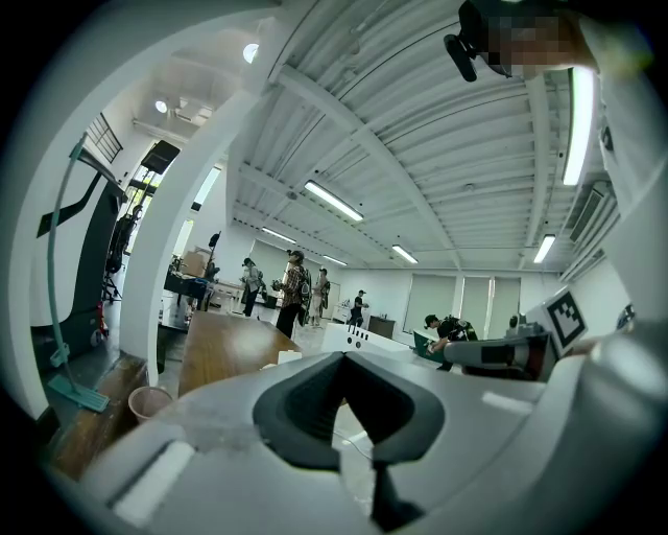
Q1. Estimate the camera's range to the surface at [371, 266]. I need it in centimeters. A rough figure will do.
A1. 556 cm

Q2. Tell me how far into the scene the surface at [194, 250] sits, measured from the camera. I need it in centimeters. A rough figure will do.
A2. 428 cm

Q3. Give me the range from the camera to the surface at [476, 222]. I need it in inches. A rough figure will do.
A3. 89 in

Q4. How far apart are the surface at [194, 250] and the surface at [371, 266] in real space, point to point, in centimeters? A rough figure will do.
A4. 624 cm

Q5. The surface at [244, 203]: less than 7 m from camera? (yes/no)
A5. yes

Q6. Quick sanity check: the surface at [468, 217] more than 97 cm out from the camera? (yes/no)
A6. yes

